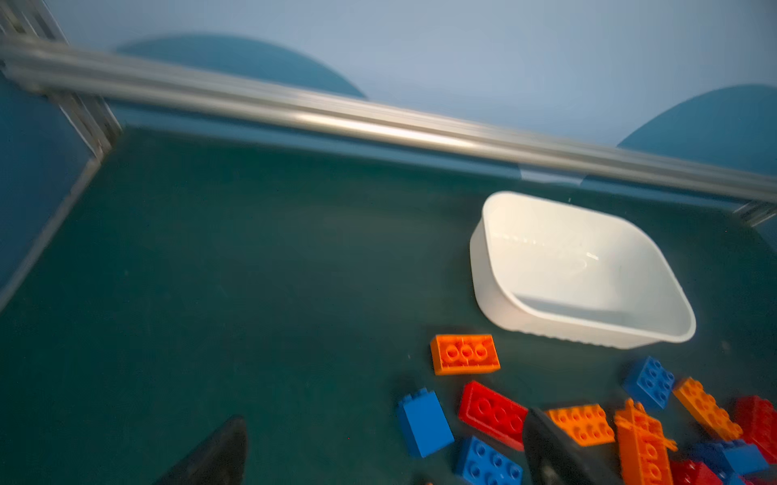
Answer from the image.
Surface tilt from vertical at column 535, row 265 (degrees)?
~86°.
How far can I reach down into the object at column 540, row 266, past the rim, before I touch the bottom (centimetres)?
~6.1 centimetres.
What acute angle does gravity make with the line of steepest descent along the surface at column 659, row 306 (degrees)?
~7°.
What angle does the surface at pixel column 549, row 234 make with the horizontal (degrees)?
~78°.
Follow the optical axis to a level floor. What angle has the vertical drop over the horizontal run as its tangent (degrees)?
~52°.
